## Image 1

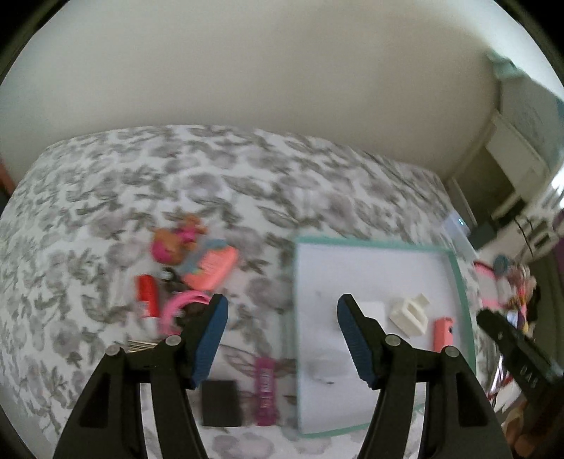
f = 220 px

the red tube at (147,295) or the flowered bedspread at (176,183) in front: the red tube
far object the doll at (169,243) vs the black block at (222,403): the doll
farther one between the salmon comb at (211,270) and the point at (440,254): the point at (440,254)
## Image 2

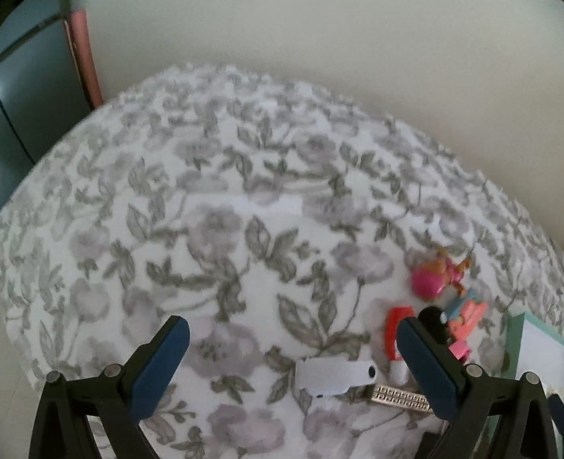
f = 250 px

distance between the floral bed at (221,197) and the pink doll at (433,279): 239 mm
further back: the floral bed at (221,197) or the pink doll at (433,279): the floral bed
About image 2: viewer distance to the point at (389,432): 149 mm
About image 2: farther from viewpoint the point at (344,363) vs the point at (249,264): the point at (249,264)
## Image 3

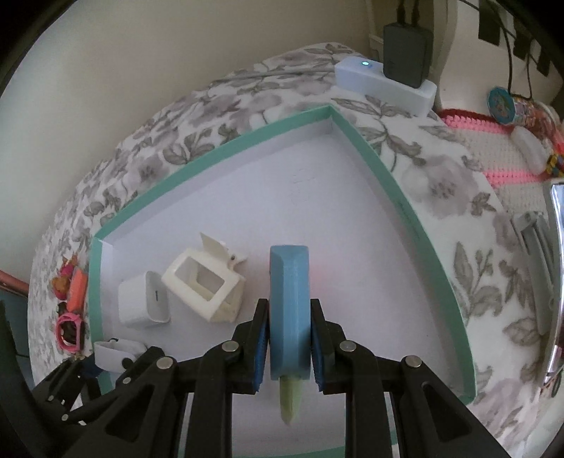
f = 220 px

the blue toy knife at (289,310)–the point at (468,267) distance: 127 mm
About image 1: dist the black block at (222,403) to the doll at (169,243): 180 mm
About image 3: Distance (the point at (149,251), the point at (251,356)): 164 mm
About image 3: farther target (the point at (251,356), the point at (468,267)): the point at (468,267)
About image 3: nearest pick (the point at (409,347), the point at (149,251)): the point at (409,347)
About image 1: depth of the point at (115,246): 243 mm
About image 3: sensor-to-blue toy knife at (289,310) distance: 92 mm
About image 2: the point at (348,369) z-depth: 146 mm
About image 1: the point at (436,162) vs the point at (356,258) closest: the point at (356,258)
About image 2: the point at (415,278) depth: 215 mm
